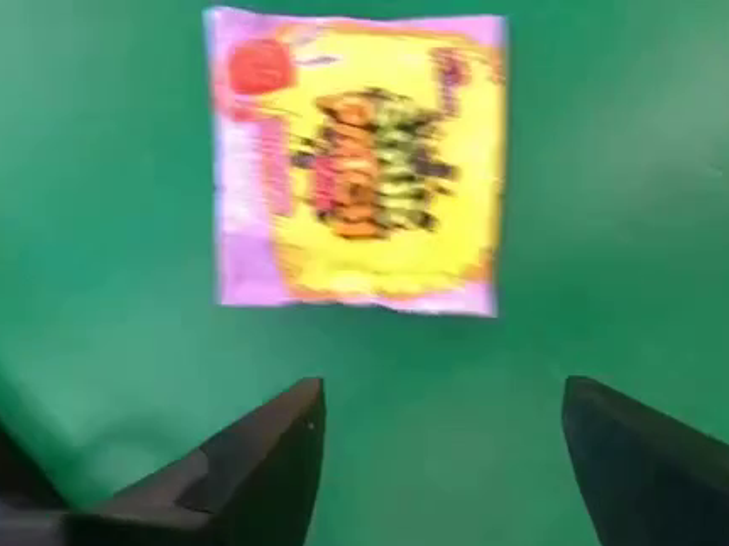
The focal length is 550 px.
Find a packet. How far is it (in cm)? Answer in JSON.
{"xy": [357, 102], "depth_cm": 14.0}
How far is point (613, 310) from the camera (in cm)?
15.8
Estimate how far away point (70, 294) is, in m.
0.173
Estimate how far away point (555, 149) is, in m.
0.152
